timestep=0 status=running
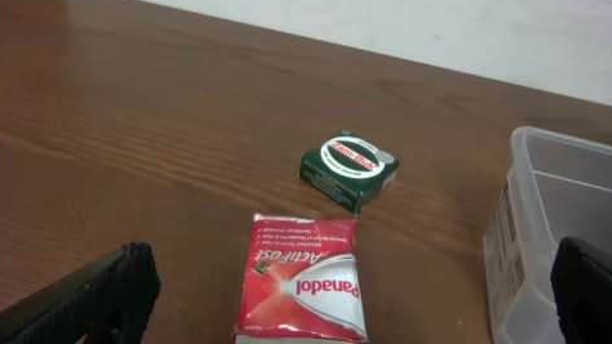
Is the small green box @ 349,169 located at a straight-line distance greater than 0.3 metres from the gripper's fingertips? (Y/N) N
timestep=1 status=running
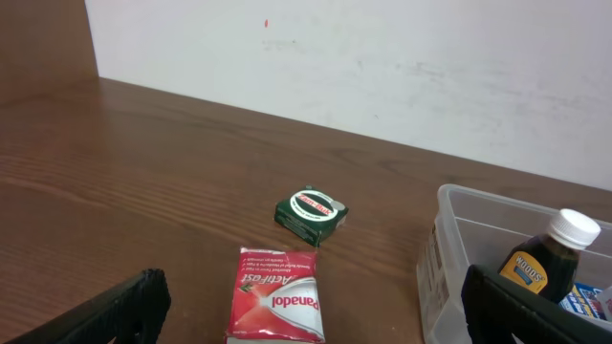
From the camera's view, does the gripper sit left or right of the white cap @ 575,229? left
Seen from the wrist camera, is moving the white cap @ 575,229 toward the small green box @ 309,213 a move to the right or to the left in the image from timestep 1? left
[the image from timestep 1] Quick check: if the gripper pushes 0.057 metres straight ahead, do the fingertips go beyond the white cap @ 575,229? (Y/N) N
